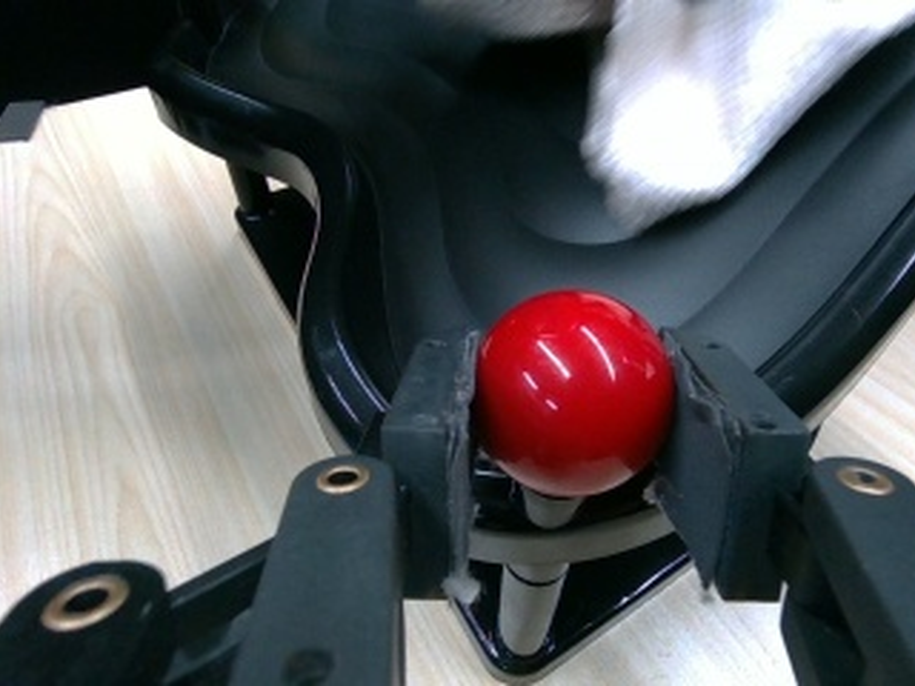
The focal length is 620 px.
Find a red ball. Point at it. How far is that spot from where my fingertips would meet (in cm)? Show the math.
Where the fingertips would meet: pixel (560, 378), depth ≈ 11.2 cm
Red ball: pixel (573, 393), depth ≈ 8.6 cm
Forward = object depth - fingertip depth = 8.6 - 11.2 = -2.6 cm
Right of the fingertips ≈ 0.0 cm
Down from the fingertips ≈ 0.0 cm
Straight-line distance = √(forward² + right² + down²) = √((-2.6)² + 0.0² + 0.0²) = 2.6 cm
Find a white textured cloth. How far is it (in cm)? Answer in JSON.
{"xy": [716, 70], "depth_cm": 16.7}
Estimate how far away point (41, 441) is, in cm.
24.1
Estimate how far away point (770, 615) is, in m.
0.210
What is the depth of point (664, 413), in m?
0.091
